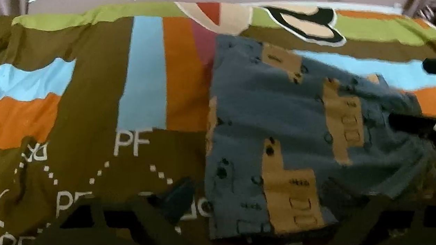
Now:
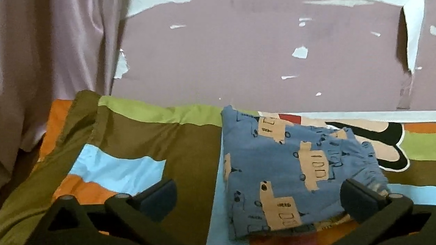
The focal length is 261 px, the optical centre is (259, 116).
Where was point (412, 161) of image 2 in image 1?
[349, 39]
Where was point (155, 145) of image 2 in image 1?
[66, 48]
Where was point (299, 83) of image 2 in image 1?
out of view
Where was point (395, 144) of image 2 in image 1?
[328, 24]
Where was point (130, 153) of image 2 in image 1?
[42, 61]
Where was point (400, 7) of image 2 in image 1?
out of view
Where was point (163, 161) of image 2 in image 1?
[74, 61]
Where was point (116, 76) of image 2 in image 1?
[31, 0]
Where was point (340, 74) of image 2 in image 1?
out of view
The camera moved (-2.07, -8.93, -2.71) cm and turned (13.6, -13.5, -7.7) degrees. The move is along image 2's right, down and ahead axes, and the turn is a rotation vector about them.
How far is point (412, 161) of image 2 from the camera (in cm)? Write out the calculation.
Same point in image 1: (349, 39)
Lens distortion: too large to triangulate
Depth ≈ 40.1 cm
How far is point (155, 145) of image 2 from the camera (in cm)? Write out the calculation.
Same point in image 1: (66, 48)
Lens distortion: too large to triangulate
Depth ≈ 34.9 cm
